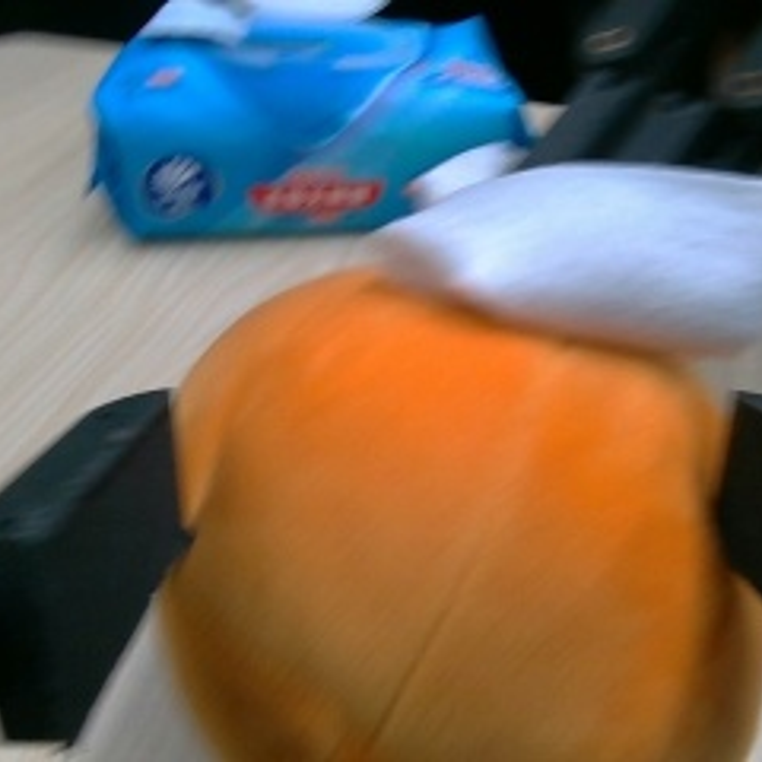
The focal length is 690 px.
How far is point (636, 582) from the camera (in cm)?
9.3
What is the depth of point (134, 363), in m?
0.27
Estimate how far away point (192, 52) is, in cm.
30.2
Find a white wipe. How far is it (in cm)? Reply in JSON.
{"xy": [633, 255], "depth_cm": 10.1}
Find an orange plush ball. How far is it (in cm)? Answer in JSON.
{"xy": [455, 595], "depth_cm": 9.3}
